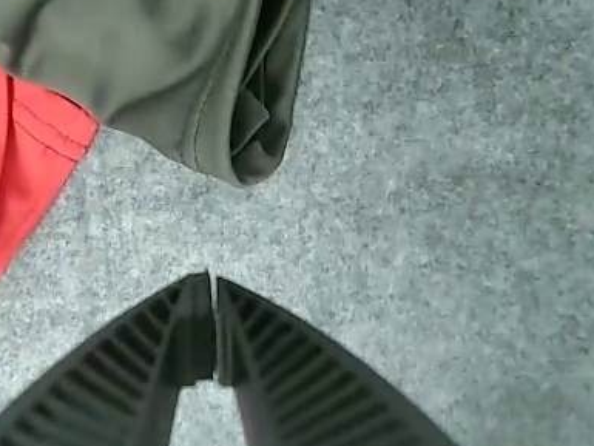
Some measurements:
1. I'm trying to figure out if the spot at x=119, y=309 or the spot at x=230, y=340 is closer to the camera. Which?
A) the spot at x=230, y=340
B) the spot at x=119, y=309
A
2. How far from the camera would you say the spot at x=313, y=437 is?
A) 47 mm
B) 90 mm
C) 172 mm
B
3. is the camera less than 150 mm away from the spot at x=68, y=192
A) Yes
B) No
B
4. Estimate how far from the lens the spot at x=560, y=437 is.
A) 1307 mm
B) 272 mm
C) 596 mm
B
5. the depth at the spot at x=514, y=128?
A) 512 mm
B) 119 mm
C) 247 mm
C
